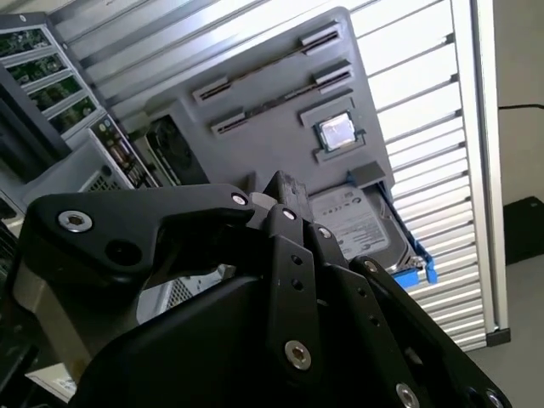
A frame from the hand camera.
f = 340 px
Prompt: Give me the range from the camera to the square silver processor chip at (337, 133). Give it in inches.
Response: Close to 13.6 inches.

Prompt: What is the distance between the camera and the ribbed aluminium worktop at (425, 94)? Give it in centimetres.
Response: Around 34.8 centimetres.

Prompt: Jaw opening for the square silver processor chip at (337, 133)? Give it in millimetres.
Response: Around 33 millimetres across.

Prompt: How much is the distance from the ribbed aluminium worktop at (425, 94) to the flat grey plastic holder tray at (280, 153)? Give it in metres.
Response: My estimate is 0.162 metres.

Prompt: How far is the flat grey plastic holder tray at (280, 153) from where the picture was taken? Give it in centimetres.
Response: Roughly 36.8 centimetres.

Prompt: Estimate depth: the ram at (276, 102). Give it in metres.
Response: I'd estimate 0.335 metres.

